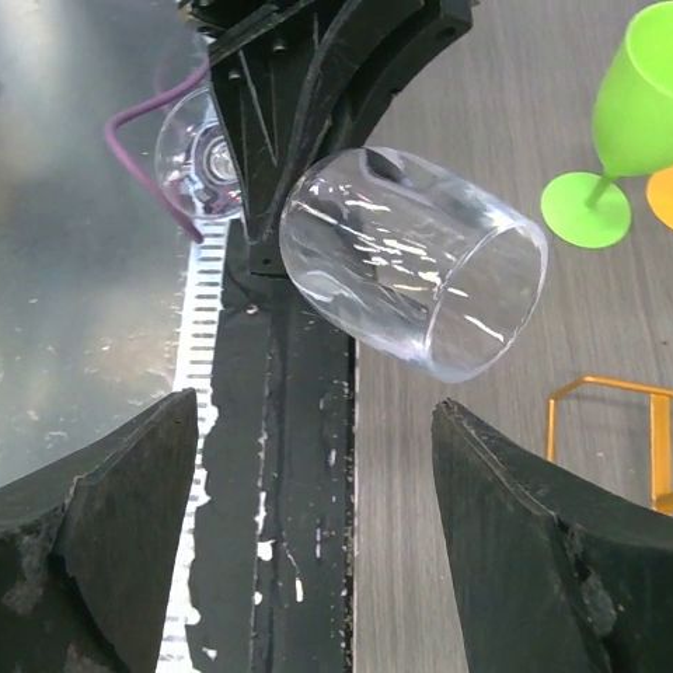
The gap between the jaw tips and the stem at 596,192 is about 42.3 cm.
